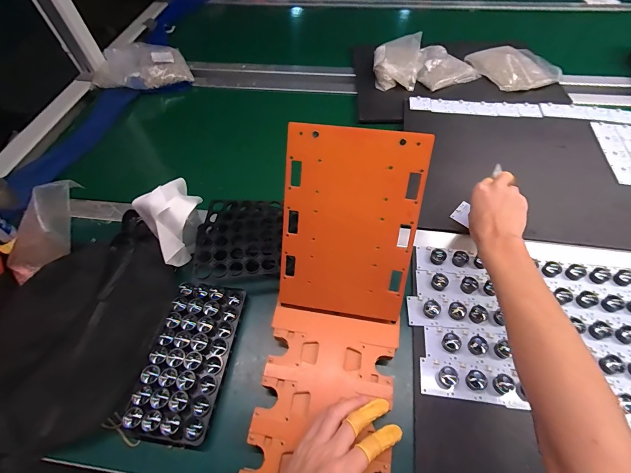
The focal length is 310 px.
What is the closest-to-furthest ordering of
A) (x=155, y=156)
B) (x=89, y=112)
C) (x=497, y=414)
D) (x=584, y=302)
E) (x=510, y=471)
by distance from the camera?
(x=510, y=471), (x=497, y=414), (x=584, y=302), (x=89, y=112), (x=155, y=156)

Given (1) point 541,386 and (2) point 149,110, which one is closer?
(1) point 541,386

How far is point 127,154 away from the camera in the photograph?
848 mm

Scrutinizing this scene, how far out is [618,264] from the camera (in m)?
0.488

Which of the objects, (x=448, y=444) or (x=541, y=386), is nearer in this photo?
(x=541, y=386)

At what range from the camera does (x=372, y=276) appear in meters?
0.390

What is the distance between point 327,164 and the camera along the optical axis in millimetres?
357

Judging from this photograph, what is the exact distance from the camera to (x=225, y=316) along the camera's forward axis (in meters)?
0.439

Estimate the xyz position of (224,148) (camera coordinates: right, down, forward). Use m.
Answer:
(-0.299, -0.288, 1.012)

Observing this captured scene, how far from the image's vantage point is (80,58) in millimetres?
858

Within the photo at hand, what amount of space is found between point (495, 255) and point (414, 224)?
0.117m

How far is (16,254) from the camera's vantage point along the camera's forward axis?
18.10 inches

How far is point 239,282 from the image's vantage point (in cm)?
48.2

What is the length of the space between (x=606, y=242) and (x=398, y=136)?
17.87 inches

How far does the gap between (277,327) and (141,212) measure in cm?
26.4

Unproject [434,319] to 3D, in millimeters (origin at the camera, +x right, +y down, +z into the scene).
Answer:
(171, 119, 442)

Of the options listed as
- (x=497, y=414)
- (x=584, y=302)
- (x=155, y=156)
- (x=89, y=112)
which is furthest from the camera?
(x=155, y=156)

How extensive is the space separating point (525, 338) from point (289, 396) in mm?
266

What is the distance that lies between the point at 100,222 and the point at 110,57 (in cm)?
49.7

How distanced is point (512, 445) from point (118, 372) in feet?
1.590

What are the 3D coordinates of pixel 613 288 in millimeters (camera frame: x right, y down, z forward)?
(443, 78, 458)

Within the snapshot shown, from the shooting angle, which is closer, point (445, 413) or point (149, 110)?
point (445, 413)

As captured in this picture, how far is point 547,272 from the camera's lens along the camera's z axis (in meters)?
0.472
